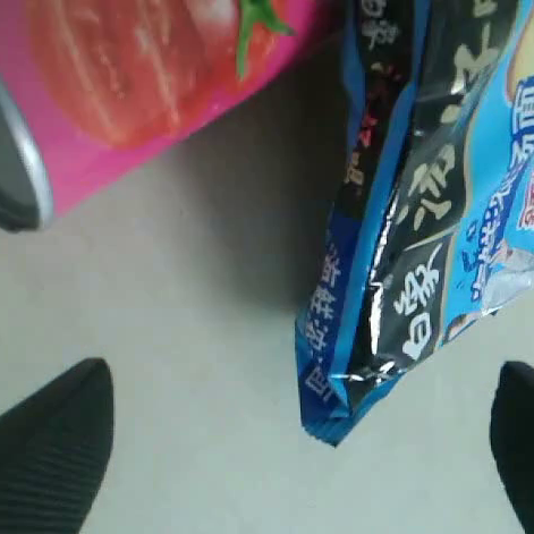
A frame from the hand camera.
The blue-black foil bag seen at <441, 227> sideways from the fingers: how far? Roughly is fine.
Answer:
4 centimetres to the right
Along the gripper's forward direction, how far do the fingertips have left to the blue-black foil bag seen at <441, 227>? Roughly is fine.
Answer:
6 centimetres
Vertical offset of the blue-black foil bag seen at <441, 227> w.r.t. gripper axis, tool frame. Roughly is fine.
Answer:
2 centimetres up
